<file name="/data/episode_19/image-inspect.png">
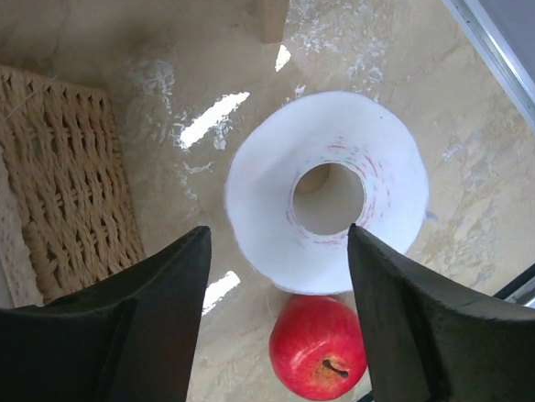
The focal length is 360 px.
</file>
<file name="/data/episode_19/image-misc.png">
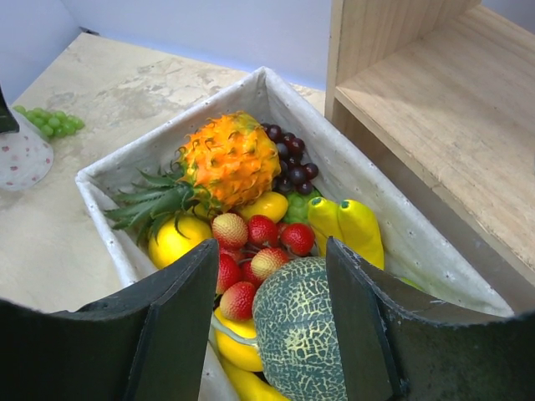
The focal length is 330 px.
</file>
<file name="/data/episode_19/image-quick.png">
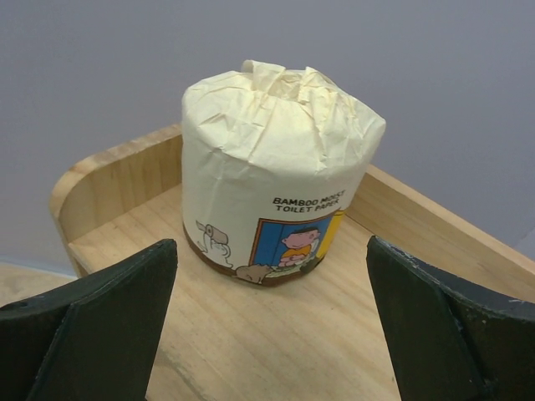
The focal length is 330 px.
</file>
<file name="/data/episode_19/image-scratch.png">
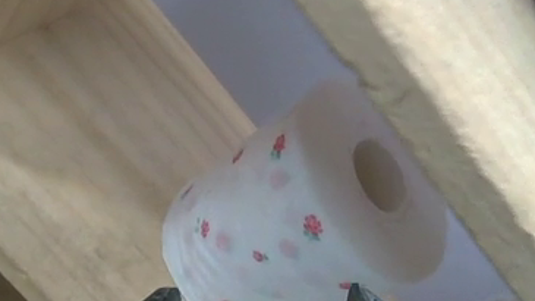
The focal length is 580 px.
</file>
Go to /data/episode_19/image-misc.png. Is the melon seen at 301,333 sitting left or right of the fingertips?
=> right
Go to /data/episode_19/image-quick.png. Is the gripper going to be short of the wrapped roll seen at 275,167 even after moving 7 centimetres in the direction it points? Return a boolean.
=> false
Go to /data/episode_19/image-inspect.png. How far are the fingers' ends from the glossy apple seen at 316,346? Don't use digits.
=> fourteen centimetres
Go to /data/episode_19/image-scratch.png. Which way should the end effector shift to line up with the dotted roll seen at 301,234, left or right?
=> right
